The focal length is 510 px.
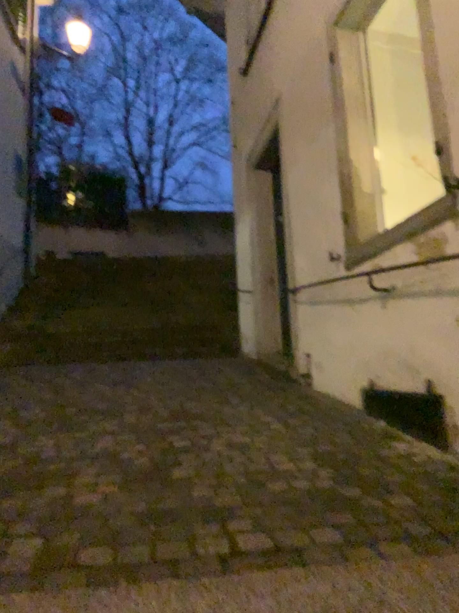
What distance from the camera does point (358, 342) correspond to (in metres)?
3.20

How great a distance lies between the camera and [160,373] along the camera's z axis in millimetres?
4961

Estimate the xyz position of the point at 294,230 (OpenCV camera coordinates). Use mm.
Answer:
(563, -600, 4418)

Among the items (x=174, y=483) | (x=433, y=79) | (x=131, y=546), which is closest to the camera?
(x=131, y=546)

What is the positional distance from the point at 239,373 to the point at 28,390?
6.20 feet

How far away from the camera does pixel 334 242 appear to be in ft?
12.1

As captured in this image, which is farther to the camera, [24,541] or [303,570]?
[24,541]

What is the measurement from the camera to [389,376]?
280 centimetres

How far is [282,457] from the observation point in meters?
2.26

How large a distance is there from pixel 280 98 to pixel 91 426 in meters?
3.48

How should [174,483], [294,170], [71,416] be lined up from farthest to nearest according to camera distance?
[294,170] > [71,416] > [174,483]

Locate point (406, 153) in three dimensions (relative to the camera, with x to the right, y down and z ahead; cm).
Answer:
(119, -98, 343)

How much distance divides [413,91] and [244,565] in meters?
3.37

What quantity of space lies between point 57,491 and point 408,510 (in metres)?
1.27

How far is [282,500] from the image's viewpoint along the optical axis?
1.78 metres

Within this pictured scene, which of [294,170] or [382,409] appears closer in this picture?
[382,409]

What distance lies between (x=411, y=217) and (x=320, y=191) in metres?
1.36

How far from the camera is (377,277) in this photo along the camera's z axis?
117 inches

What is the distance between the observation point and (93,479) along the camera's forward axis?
2.07 meters

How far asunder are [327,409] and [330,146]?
1.84m

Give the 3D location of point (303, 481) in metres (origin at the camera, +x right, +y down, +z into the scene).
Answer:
(0.29, 0.69, 1.96)

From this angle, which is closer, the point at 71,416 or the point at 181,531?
the point at 181,531

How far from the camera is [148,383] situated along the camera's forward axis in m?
4.50
